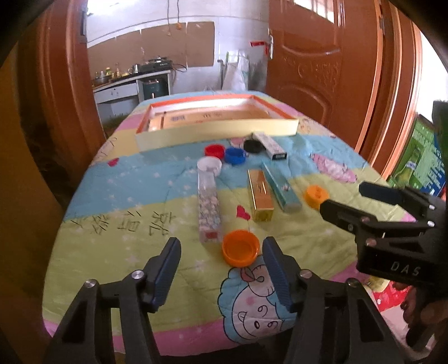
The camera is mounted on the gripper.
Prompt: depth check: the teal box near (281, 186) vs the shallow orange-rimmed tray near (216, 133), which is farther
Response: The farther one is the shallow orange-rimmed tray.

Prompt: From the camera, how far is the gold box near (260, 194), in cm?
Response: Maybe 16.3 centimeters.

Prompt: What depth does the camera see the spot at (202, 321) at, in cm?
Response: Close to 9.7 centimeters.

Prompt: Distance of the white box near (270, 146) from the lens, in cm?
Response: The depth is 24.8 centimeters.

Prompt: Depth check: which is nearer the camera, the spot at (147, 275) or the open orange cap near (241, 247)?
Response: the spot at (147, 275)

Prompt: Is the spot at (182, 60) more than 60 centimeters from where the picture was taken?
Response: yep

